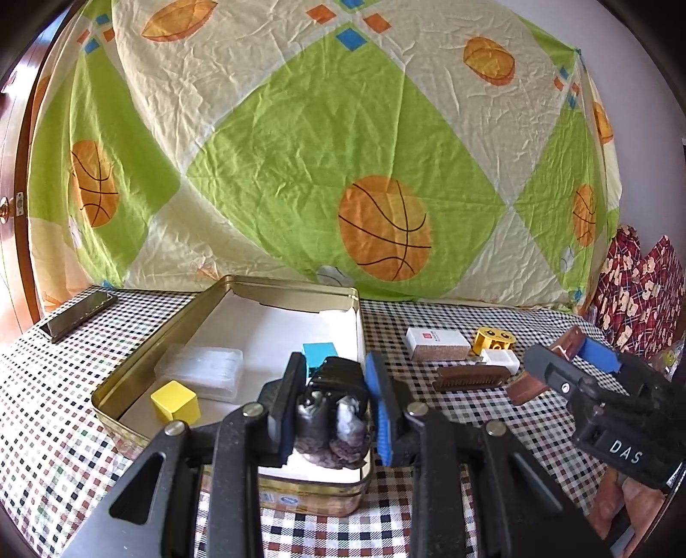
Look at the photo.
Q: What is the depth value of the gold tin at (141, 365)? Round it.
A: Looks like 18 cm.
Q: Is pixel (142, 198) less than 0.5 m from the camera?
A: yes
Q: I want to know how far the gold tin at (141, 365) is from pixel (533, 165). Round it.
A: The distance is about 67 cm.
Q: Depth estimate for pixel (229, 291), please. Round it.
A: Somewhere near 37 cm.
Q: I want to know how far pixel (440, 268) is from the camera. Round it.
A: Its depth is about 42 cm.
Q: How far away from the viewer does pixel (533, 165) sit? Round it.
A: Looks like 36 cm.
